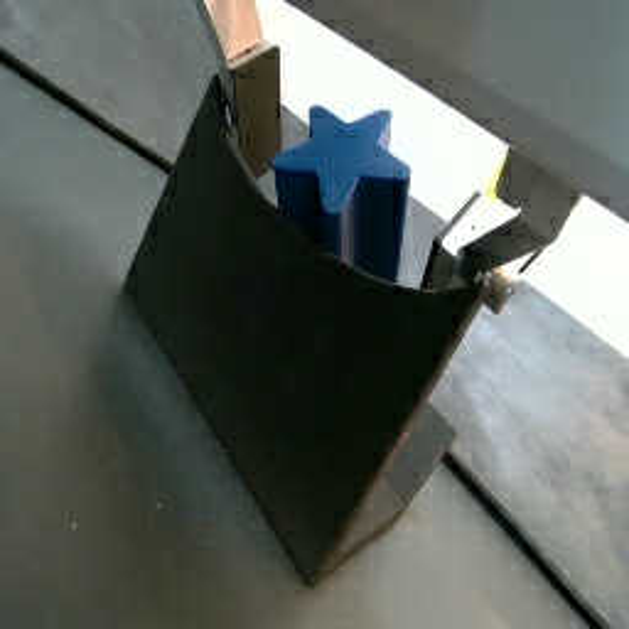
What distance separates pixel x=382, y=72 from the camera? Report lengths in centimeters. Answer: Roughly 61.9 cm.
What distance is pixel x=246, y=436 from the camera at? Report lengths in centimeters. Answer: Roughly 12.1 cm.
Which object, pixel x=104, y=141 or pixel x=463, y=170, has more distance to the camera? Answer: Pixel x=463, y=170.
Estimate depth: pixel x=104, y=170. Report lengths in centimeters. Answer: Roughly 27.1 cm.
